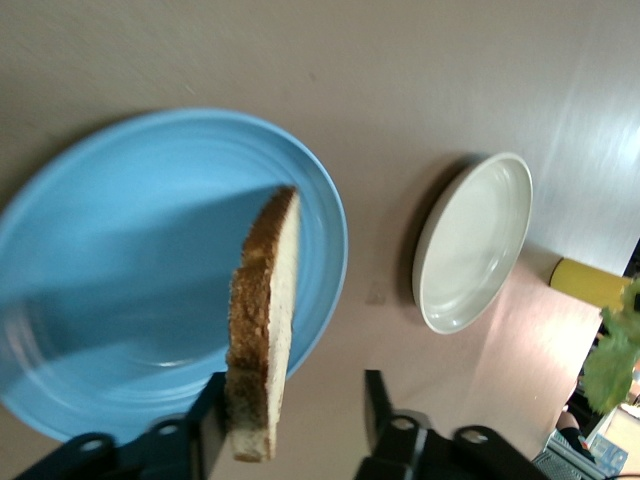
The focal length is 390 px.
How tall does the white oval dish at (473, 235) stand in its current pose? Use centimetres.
2.5 cm

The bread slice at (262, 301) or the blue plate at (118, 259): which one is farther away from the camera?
the blue plate

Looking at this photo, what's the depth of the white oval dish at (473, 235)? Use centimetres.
42.8 cm

